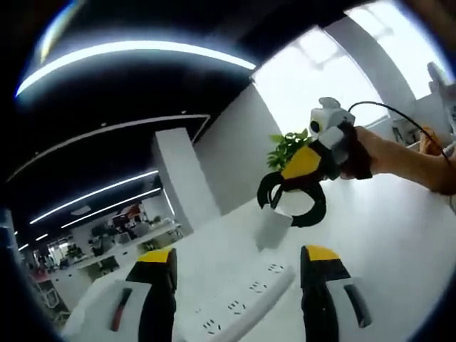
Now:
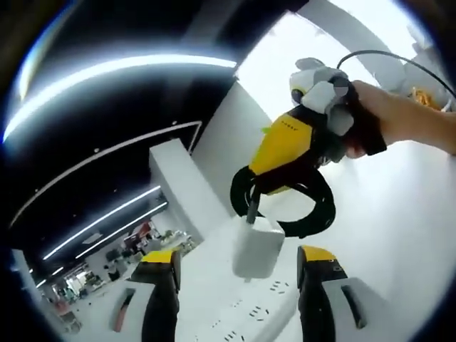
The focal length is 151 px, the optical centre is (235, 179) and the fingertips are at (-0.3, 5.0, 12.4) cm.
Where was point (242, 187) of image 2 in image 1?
[267, 186]
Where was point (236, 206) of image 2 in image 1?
[260, 199]
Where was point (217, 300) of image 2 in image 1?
[217, 278]
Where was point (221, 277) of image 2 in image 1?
[220, 260]
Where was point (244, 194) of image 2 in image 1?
[267, 192]
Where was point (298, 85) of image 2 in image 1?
[317, 118]
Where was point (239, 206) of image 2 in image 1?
[262, 199]
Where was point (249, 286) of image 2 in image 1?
[254, 261]
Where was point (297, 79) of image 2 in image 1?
[317, 114]
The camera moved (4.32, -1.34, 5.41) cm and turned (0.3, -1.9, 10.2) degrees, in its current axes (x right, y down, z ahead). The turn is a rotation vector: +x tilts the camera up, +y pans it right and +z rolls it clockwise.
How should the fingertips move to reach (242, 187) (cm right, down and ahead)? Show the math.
Match in image 1: (267, 186)
Lens distortion: small
Without the rotation = (267, 186) rotated by (-0.3, 1.9, -10.2) degrees = (273, 181)
Parallax in x = 273 − 242 = 31 px
Pixels from centre = 273 − 235 = 38 px
Depth = (focal length × move right − pixels from centre × move ahead) / parallax = (151 × 4.32 − 38 × 5.41) / 31 = (652.32 − 205.58) / 31 = 446.74 / 31 = 14.4 cm
Right of the camera = (x − centre x) × depth / focal length = (242 − 235) × 14.4 / 151 = 0.7 cm
Down from the camera = (y − centre y) × depth / focal length = (187 − 179) × 14.4 / 151 = 0.8 cm
Offset = (right, down, depth) − fingertips = (0.7, 0.8, 14.4) − (-0.3, 5.0, 12.4) = (1.0, -4.2, 2.0) cm
Between the fingers? no
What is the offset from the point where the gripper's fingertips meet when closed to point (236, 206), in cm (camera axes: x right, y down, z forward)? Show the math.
Match in image 1: (260, 199)
Lens distortion: small
Without the rotation = (260, 199) rotated by (-0.3, 1.9, -10.2) degrees = (268, 195)
Parallax in x = 268 − 236 = 32 px
Pixels from centre = 268 − 235 = 33 px
Depth = (focal length × move right − pixels from centre × move ahead) / parallax = (151 × 4.32 − 33 × 5.41) / 32 = (652.32 − 178.53) / 32 = 473.79 / 32 = 14.8 cm
Right of the camera = (x − centre x) × depth / focal length = (236 − 235) × 14.8 / 151 = 0.1 cm
Down from the camera = (y − centre y) × depth / focal length = (206 − 179) × 14.8 / 151 = 2.6 cm
Offset = (right, down, depth) − fingertips = (0.1, 2.6, 14.8) − (-0.3, 5.0, 12.4) = (0.4, -2.4, 2.4) cm
Between the fingers? no
